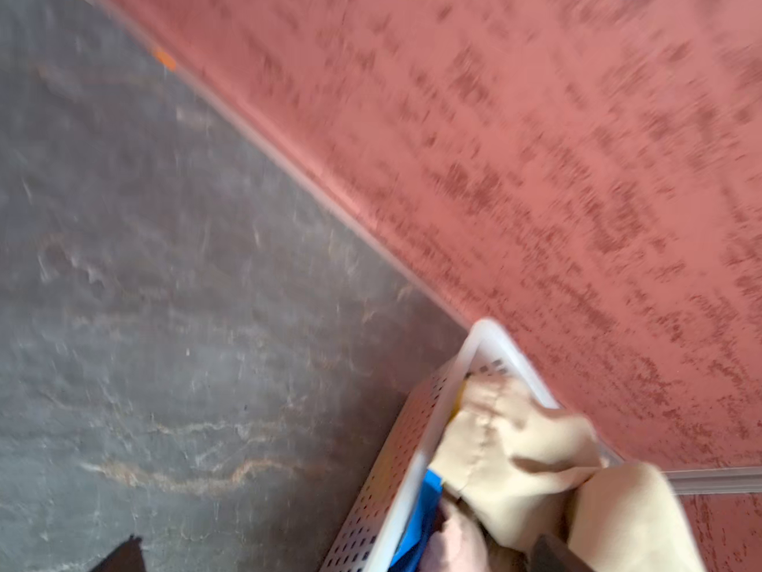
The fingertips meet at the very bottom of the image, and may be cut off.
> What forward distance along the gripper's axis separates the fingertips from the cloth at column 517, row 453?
Something like 0.129 m.
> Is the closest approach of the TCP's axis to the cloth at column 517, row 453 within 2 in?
no
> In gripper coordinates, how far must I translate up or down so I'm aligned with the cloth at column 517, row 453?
It's 0.086 m down.
